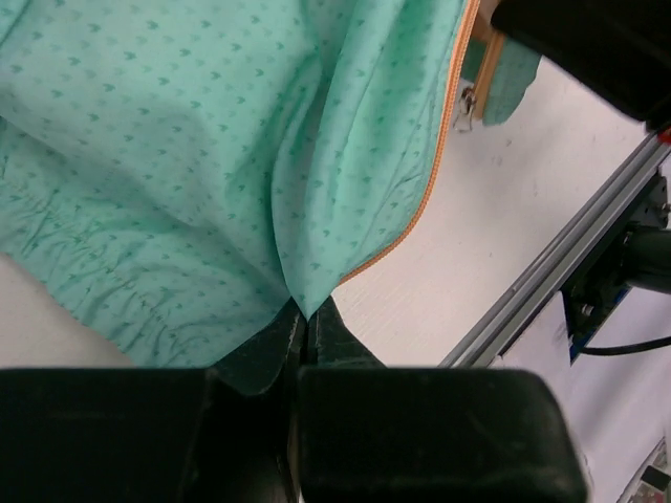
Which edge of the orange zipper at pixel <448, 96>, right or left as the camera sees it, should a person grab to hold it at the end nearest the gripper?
left

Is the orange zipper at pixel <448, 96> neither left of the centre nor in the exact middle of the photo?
yes

